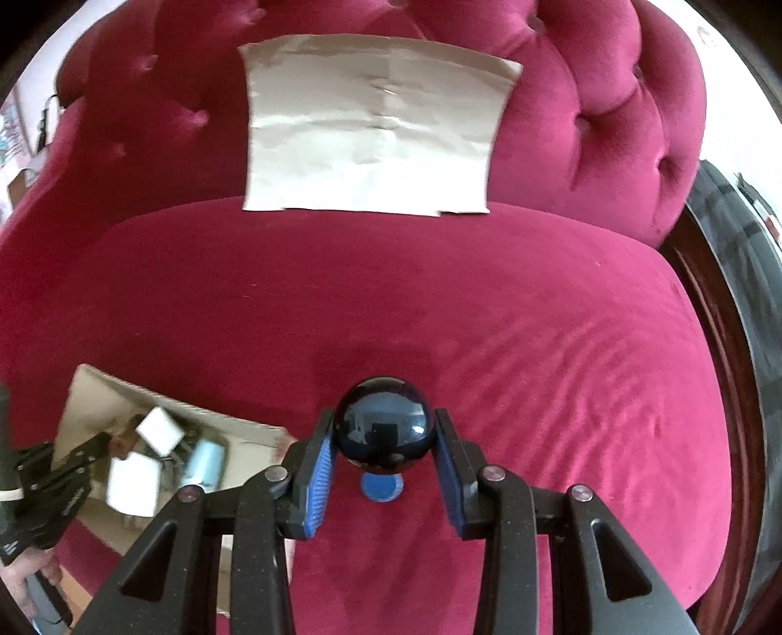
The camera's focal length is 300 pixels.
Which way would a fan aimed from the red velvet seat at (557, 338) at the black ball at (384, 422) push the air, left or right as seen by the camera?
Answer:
Left.
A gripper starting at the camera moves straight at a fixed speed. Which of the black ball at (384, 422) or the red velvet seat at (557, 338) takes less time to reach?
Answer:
The black ball.
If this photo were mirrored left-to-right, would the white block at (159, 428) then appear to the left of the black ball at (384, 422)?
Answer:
No.
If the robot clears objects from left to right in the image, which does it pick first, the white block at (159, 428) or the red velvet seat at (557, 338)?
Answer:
The white block.
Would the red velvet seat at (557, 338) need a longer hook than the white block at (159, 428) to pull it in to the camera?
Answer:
Yes.
